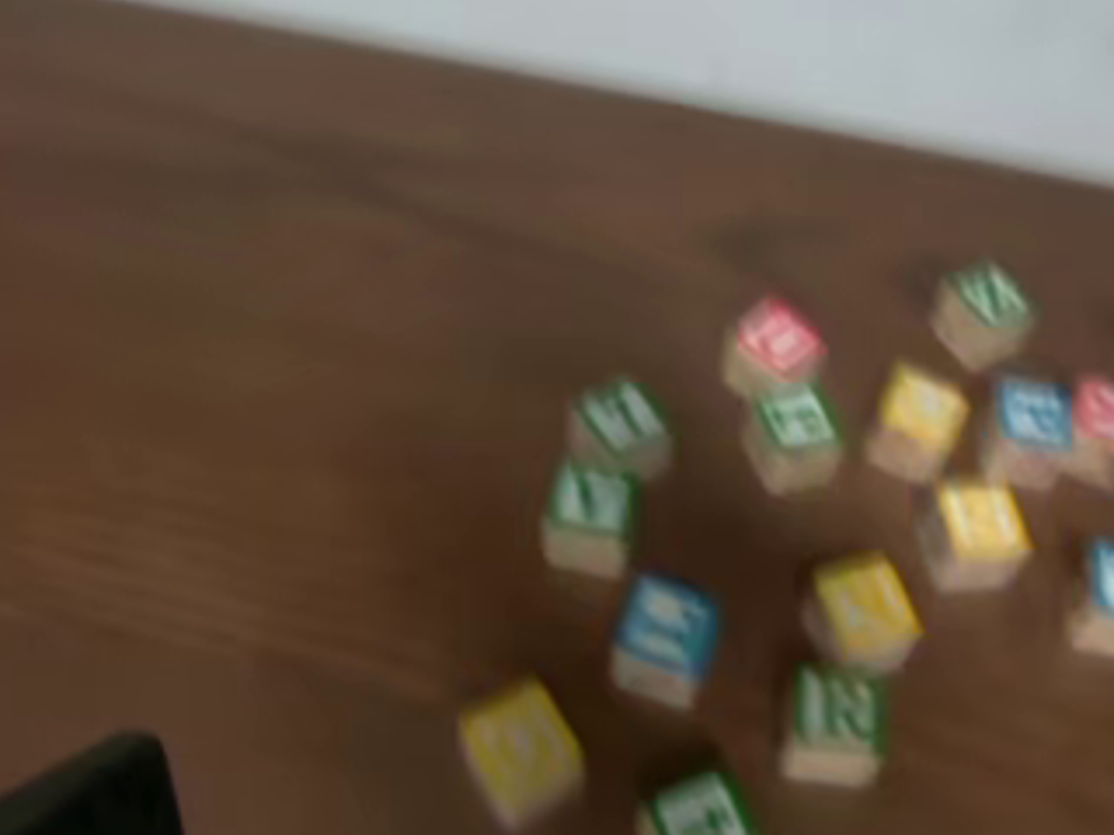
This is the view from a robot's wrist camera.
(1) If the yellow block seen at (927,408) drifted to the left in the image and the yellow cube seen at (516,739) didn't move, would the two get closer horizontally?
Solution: Yes.
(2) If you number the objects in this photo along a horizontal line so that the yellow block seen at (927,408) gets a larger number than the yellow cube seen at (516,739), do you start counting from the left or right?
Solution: Left.
